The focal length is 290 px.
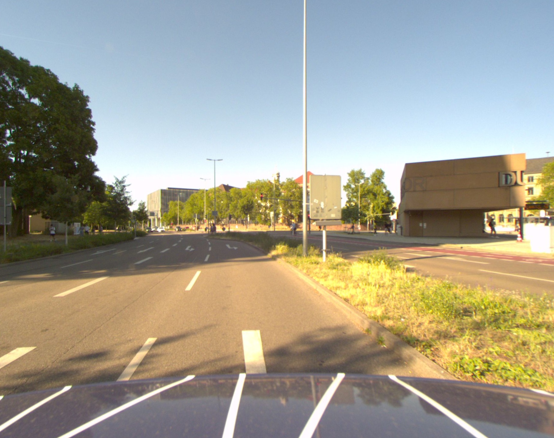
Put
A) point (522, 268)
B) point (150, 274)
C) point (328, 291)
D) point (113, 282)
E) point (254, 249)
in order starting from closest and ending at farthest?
point (328, 291)
point (113, 282)
point (150, 274)
point (522, 268)
point (254, 249)

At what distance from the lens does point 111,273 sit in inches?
409

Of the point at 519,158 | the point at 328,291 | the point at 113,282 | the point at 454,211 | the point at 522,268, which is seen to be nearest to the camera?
the point at 328,291

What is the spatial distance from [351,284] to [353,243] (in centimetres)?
1797

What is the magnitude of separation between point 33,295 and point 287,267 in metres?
7.56

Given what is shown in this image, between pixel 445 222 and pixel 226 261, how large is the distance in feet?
93.0

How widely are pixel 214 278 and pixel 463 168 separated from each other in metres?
28.9

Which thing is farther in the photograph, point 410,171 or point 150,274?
point 410,171

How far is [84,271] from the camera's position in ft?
35.2

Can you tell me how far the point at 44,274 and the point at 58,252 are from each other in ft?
25.0

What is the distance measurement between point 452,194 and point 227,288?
28728 mm

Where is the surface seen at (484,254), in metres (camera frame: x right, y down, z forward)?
(10.35, 1.86, 16.15)

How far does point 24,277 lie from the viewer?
966cm

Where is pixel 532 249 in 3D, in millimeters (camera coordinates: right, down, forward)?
(12934, 1595, 16663)

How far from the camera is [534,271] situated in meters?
10.9

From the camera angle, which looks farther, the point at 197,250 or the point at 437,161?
the point at 437,161

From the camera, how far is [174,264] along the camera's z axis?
12549mm

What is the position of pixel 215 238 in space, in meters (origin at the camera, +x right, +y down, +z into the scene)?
(-7.37, 2.27, 33.03)

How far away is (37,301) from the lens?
620 centimetres

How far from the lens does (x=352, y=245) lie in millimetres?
23141

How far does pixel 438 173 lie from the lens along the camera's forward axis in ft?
99.6

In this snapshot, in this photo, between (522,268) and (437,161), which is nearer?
(522,268)

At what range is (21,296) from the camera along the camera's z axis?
6787 mm
